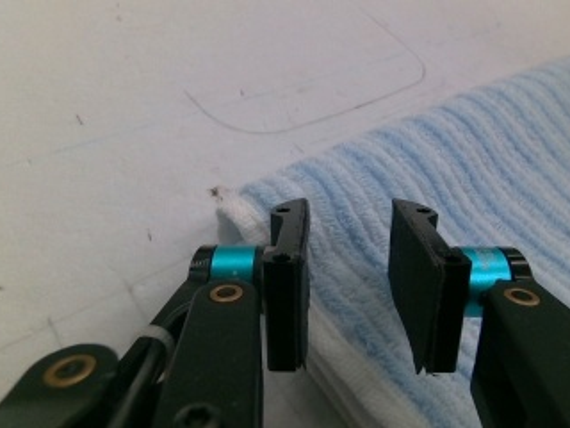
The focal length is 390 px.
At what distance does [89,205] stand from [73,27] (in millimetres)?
101

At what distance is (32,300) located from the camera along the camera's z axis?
0.106 meters

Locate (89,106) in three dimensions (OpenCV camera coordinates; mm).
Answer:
(-74, -41, 152)

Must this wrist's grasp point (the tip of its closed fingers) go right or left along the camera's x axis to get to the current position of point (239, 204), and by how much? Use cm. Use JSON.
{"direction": "left", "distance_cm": 3.0}

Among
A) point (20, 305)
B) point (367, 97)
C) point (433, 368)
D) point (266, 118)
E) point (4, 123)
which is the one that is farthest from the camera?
point (367, 97)

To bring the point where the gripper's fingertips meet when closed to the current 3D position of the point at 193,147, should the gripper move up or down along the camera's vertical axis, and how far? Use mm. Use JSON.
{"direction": "up", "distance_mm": 33}

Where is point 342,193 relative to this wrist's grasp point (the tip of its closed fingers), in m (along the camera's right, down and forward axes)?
(0.001, -0.014, 0.012)

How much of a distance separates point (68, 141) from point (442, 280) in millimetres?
131

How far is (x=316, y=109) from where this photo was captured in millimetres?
180

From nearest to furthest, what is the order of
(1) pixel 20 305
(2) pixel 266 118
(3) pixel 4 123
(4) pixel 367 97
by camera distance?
(1) pixel 20 305
(3) pixel 4 123
(2) pixel 266 118
(4) pixel 367 97

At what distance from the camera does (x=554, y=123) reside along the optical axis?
196 millimetres

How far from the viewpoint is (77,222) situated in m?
0.122

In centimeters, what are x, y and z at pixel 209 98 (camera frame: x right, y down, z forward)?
(-3.2, -4.9, 16.9)

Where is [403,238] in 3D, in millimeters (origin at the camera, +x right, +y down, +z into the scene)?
(28, 6, 91)

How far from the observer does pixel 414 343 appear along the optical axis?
0.081 meters

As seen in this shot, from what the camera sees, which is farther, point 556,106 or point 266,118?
point 556,106

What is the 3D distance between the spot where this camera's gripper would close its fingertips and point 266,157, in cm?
5.7

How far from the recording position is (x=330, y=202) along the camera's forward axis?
121 mm

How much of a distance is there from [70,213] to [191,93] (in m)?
0.073

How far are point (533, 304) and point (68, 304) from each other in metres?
0.110

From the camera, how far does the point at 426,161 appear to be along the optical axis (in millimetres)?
155

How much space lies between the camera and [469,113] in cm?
17.8

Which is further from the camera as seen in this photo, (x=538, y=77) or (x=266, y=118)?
(x=538, y=77)

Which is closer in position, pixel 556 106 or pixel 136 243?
pixel 136 243

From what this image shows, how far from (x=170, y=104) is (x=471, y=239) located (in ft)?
0.426

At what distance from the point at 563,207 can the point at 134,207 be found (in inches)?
6.96

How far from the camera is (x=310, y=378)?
9.2 centimetres
